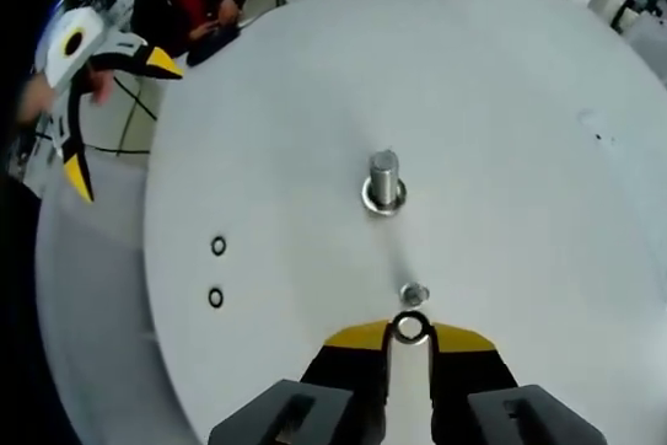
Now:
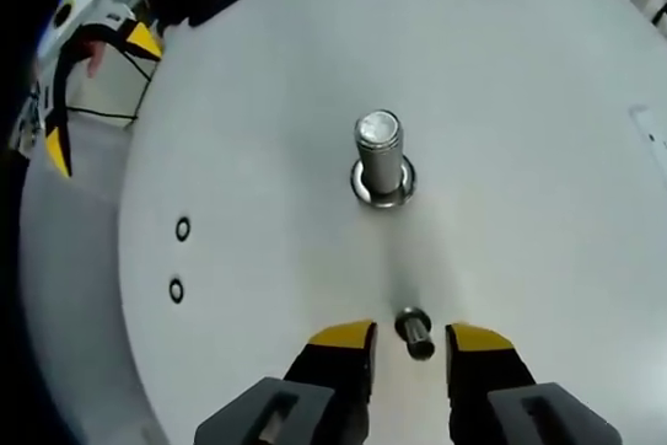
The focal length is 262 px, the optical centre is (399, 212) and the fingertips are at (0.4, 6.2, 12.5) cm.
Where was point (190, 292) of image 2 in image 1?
[228, 299]
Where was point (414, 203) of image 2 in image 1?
[407, 211]
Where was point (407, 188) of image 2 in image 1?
[401, 198]
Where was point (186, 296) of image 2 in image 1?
[225, 303]
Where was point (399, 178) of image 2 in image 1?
[395, 191]
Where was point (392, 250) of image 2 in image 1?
[394, 252]
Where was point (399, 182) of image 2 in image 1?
[396, 194]
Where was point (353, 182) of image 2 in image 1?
[361, 196]
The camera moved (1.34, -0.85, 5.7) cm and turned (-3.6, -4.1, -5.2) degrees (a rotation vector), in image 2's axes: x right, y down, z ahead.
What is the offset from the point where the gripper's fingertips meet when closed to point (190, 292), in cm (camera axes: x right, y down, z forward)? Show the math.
In image 1: (228, 299)
Lens distortion: too large to triangulate
Depth ≈ 13.7 cm
Right of the camera ≈ -15.1 cm
Down from the camera ≈ 5.8 cm
Offset = (right, down, depth) - fingertips = (-15.1, 5.8, 13.7) - (0.4, 6.2, 12.5) = (-15.5, -0.4, 1.2) cm
Between the fingers? no
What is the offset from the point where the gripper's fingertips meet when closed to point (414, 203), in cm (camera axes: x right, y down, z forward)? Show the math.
In image 1: (407, 211)
Lens distortion: small
Without the rotation = (407, 211) rotated by (3.6, 4.1, 5.2) degrees = (427, 196)
Shift in x = 427 - 414 = 13 px
Pixels from centre = 427 - 399 = 28 px
Depth = (focal length * move right - pixels from centre * move ahead) / shift = (262 * 1.34 - 28 * 5.7) / 13 = (351.08 - 159.6) / 13 = 191.48 / 13 = 14.7 cm
Right of the camera = (x - centre x) * depth / focal length = (414 - 399) * 14.7 / 262 = 0.8 cm
Down from the camera = (y - centre y) * depth / focal length = (203 - 212) * 14.7 / 262 = -0.5 cm
Offset = (right, down, depth) - fingertips = (0.8, -0.5, 14.7) - (0.4, 6.2, 12.5) = (0.4, -6.7, 2.2) cm
Between the fingers? no
